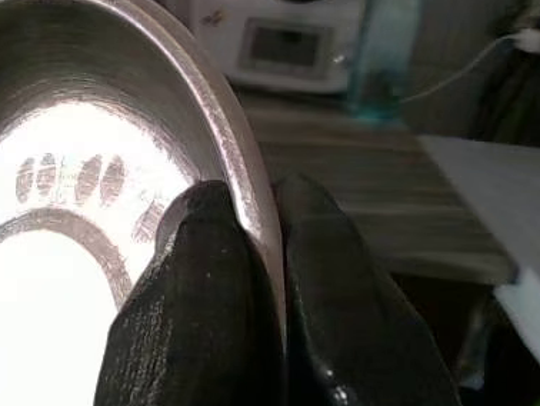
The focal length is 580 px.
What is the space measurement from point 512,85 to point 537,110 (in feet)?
0.310

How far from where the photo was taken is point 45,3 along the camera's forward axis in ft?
0.407

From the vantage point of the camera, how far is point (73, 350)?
137 millimetres

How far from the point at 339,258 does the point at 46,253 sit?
0.103 meters

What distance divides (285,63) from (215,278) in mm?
759

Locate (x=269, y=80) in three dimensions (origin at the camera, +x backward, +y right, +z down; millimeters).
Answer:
(-795, -2, -168)

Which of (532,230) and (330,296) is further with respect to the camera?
(532,230)

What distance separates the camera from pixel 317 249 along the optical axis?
7.5cm

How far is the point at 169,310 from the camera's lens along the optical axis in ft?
0.210

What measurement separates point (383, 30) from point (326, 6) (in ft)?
0.451

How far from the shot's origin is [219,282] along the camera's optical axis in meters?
0.067

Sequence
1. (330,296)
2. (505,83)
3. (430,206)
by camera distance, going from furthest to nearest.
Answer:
1. (505,83)
2. (430,206)
3. (330,296)

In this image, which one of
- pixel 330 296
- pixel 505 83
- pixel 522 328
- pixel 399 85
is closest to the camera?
pixel 330 296

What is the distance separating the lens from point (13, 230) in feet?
0.521

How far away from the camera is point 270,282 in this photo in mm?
75

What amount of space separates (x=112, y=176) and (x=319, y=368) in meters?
0.095

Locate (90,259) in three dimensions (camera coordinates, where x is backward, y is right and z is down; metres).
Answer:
(-0.142, -0.045, 0.014)

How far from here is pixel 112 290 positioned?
0.137m

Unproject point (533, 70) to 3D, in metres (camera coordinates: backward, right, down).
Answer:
(-0.907, 0.393, -0.199)

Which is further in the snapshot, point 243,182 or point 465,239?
point 465,239

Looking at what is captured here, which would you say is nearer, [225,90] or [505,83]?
[225,90]

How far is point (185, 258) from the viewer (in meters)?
0.070
